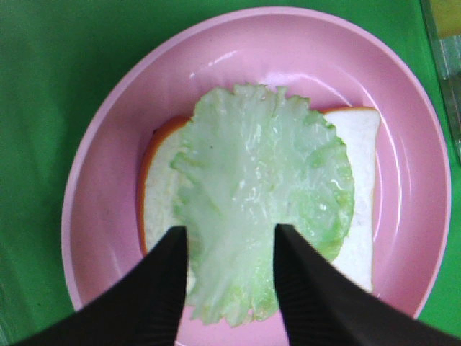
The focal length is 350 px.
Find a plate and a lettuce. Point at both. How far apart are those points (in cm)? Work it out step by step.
Plate: at (306, 50), depth ≈ 18.8 cm
Lettuce: at (261, 161), depth ≈ 16.9 cm
Gap in the image plane ≈ 6.4 cm
Depth gap = 18.8 − 16.9 = 1.9 cm
Total distance = √(gap in the image plane² + depth gap²) = √(6.4² + 1.9²) = 6.7 cm
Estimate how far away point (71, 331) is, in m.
0.06
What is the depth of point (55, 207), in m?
0.17
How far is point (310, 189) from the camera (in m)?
0.18
